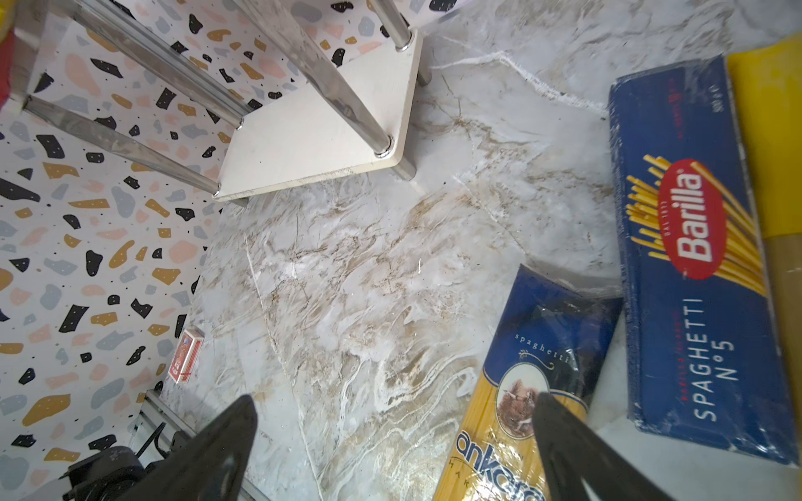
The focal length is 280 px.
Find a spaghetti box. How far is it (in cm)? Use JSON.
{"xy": [708, 387], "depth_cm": 17.0}
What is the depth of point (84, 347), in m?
0.589
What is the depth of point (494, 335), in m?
0.266
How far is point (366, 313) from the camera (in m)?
0.377
